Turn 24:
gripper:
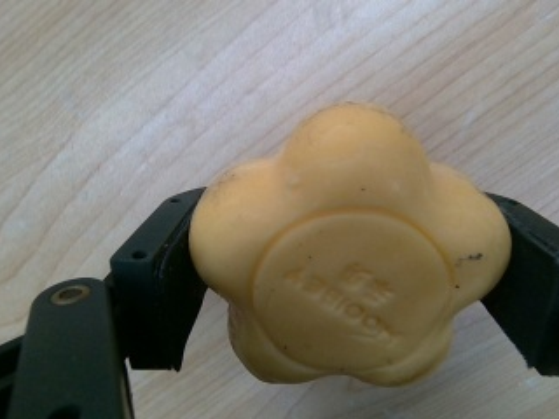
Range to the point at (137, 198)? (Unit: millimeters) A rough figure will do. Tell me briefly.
134 millimetres.

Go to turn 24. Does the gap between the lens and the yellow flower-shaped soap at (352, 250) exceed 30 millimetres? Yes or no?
Yes

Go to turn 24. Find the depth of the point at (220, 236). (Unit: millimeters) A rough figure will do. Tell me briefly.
The point at (220, 236) sits about 62 millimetres away.

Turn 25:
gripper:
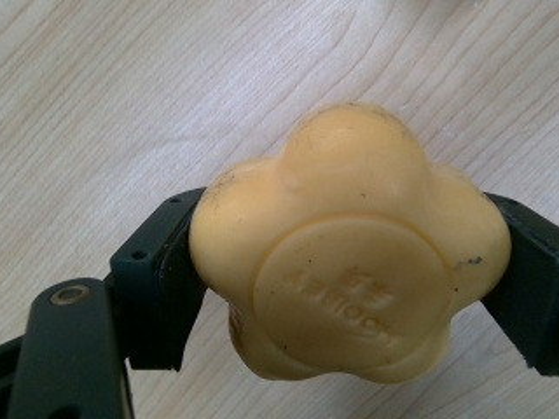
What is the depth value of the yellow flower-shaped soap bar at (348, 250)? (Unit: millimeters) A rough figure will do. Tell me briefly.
Approximately 58 millimetres.

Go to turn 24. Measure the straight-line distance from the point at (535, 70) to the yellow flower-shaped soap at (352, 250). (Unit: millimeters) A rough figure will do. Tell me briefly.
Approximately 105 millimetres.

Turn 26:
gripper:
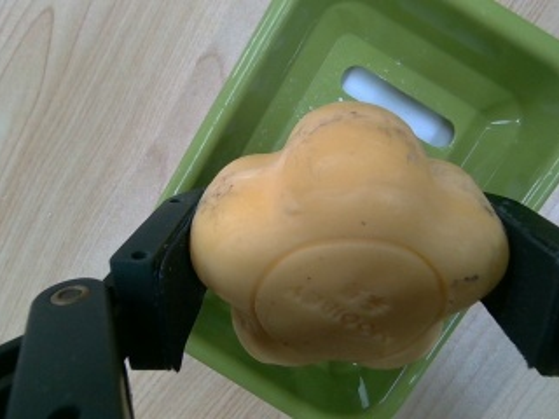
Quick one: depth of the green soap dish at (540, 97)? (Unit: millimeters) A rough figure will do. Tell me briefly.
Roughly 103 millimetres.

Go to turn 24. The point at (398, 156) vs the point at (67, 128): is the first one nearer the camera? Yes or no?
Yes

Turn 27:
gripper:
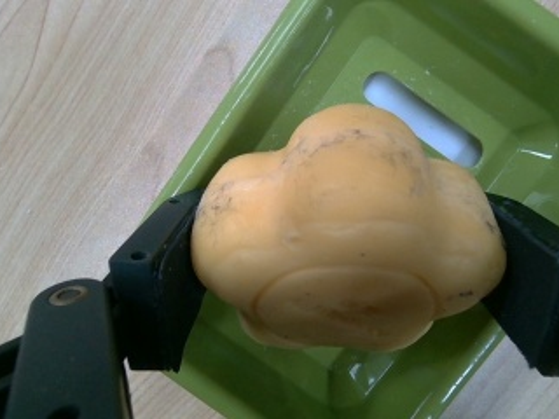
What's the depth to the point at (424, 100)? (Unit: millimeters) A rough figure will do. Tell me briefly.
That's 113 millimetres.

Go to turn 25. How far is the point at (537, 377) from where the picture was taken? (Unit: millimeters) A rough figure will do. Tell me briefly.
146 millimetres.

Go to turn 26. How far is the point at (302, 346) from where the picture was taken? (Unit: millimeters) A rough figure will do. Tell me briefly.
Maybe 71 millimetres.

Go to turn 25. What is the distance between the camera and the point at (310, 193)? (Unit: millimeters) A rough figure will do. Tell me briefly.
56 millimetres or so.

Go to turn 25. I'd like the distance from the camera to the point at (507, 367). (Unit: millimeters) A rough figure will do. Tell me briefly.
Somewhere near 146 millimetres.

